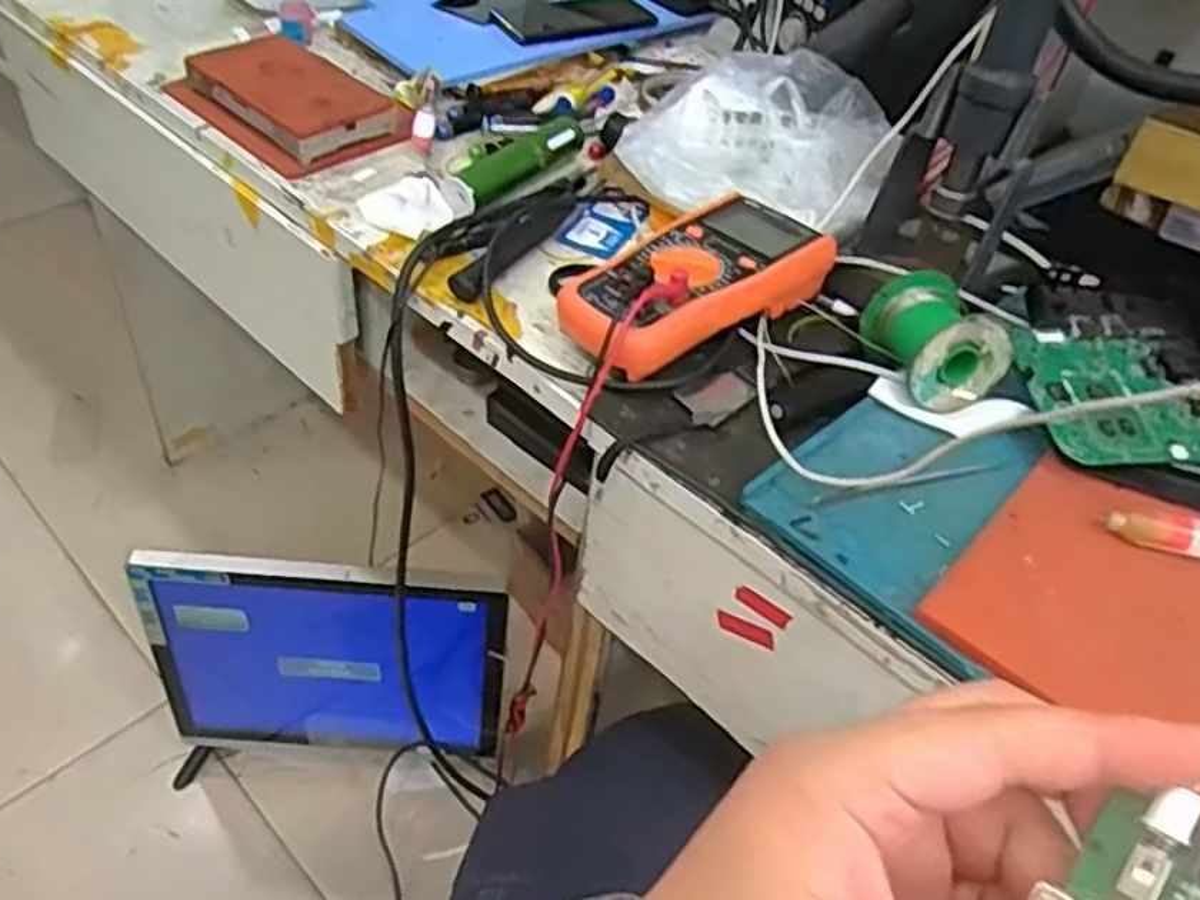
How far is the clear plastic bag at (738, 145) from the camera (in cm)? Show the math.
Endpoints: (624, 130), (885, 174)
Physical size ≈ 19.9 cm
Size in pixels = sqrt((885 - 624)^2 + (174 - 130)^2) = 265 px
Focal length ≈ 930 px
Distance = focal length * physical size / size in pixels = 930 * 19.9 / 265 = 69.8 cm
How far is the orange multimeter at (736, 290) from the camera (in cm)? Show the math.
Endpoints: (582, 350), (827, 235)
Physical size ≈ 17.7 cm
Size in pixels = sqrt((827 - 582)^2 + (350 - 235)^2) = 271 px
Distance = focal length * physical size / size in pixels = 930 * 17.7 / 271 = 60.7 cm
